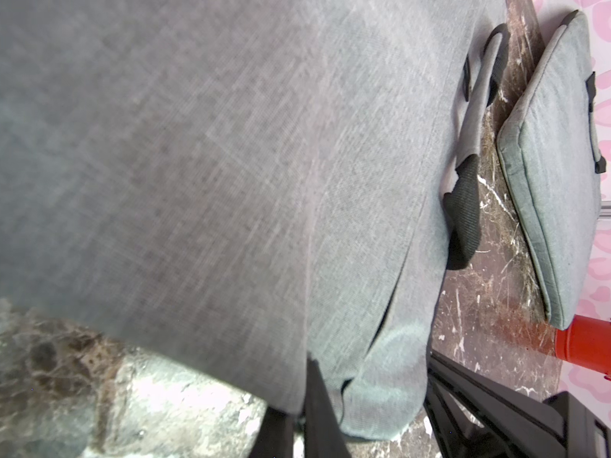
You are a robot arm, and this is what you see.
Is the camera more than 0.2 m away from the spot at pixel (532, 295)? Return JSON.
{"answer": true}
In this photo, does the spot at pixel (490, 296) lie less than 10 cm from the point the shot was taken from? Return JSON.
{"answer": false}
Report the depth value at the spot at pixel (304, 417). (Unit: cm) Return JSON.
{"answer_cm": 6.8}
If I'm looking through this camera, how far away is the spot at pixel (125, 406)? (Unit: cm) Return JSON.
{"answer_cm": 11.4}
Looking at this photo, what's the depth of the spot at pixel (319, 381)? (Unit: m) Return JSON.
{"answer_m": 0.080}
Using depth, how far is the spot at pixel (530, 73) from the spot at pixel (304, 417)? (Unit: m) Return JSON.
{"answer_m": 0.532}
